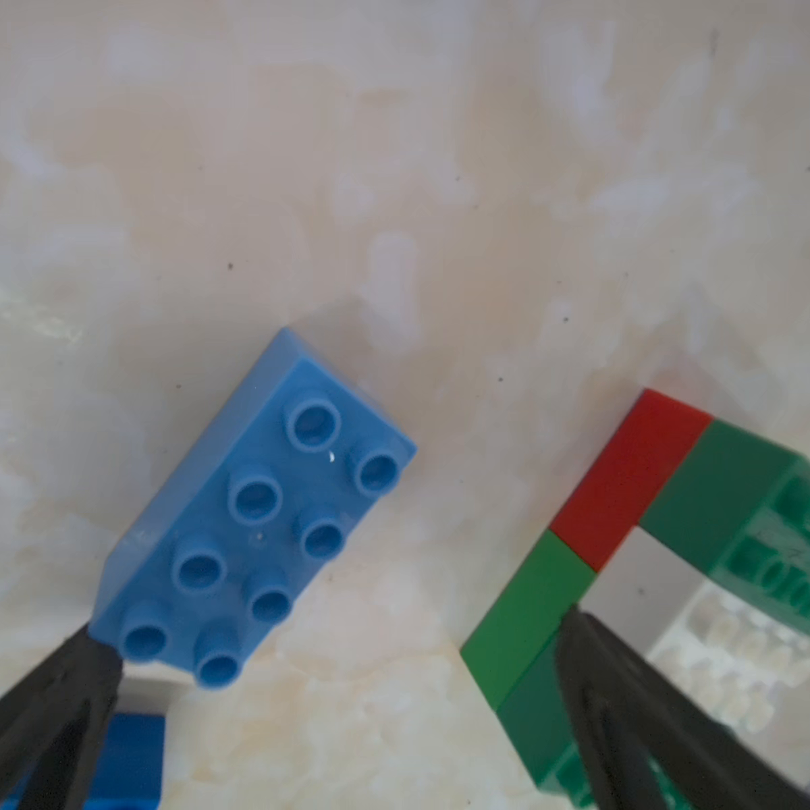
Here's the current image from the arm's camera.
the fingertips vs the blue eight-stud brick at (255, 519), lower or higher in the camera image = lower
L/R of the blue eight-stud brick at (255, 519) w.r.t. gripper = left
